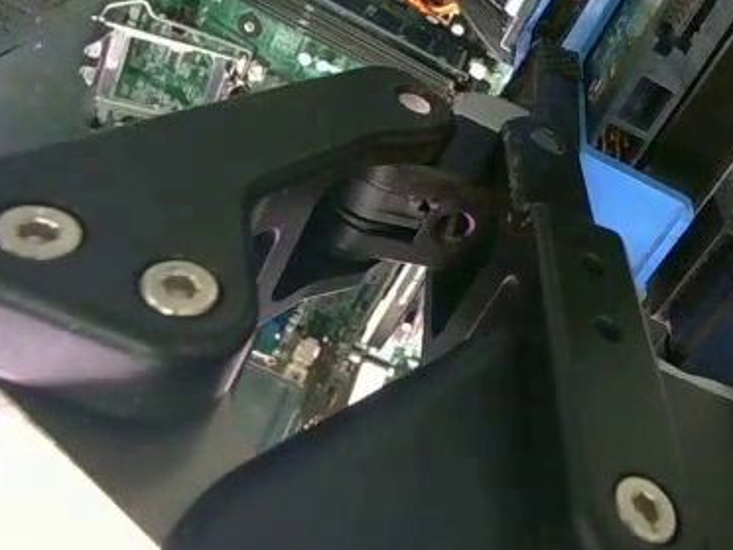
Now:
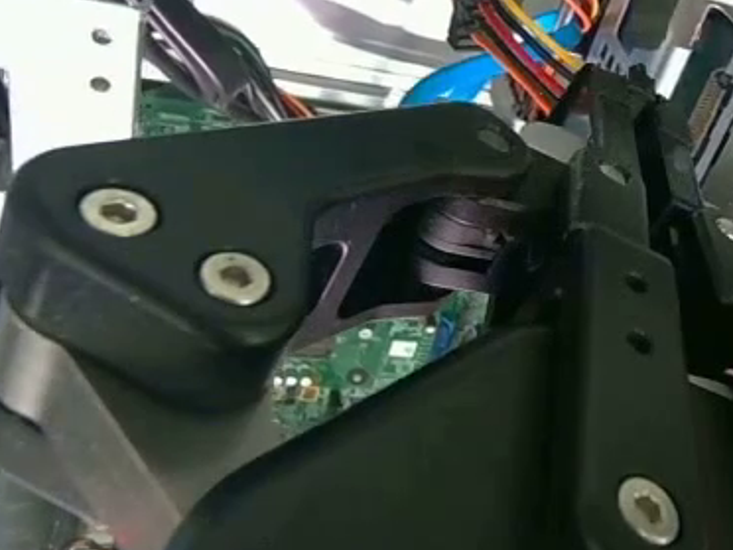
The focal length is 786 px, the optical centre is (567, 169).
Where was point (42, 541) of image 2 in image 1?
hidden
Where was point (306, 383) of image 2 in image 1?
hidden
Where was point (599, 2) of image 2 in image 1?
out of view
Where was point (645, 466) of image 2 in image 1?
on the gripper
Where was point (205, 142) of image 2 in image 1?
on the gripper
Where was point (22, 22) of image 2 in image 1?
out of view
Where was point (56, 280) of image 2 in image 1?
on the gripper
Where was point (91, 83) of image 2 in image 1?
out of view
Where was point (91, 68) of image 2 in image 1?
out of view
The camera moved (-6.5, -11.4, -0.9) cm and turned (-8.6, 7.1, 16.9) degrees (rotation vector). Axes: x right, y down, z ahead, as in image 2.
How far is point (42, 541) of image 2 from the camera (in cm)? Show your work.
In image 1: hidden, so can't triangulate
Depth ≈ 35.0 cm
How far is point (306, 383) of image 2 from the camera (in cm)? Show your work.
In image 1: hidden, so can't triangulate
Depth ≈ 41.3 cm
